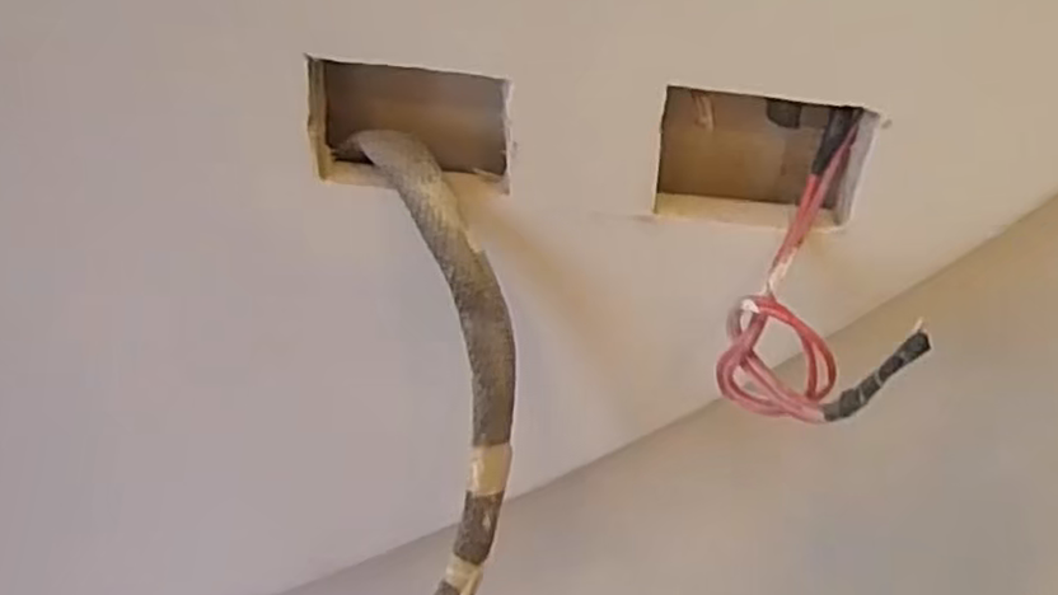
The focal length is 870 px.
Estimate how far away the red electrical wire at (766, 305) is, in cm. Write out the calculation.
Edges: (862, 113), (722, 396)
Actual size ≈ 11.8 cm
Apparent size = √((862 - 722)² + (396 - 113)²) = 316 px
Depth = focal length × actual size / apparent size = 870 × 11.8 / 316 = 32.5 cm
